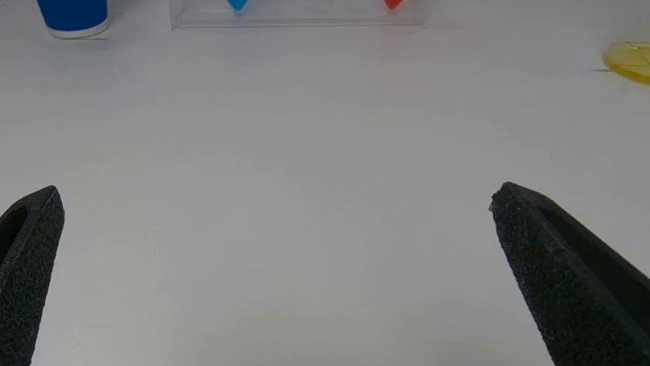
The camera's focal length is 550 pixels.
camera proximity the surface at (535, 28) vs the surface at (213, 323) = the surface at (213, 323)
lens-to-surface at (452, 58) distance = 19.2 in
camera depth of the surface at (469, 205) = 13.1 in
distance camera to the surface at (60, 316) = 9.6 in
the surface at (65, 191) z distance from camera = 12.4 in
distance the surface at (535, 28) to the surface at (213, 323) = 17.1 in
